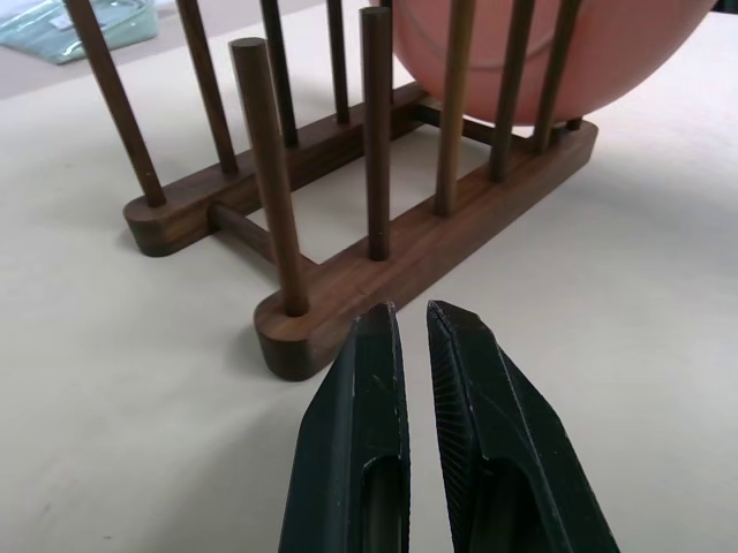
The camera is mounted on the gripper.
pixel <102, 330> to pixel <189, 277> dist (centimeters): 3.8
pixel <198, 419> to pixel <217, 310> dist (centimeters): 4.7
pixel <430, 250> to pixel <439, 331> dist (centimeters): 8.7
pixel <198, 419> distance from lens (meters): 0.136
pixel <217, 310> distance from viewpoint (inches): 6.8
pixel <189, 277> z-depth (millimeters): 187
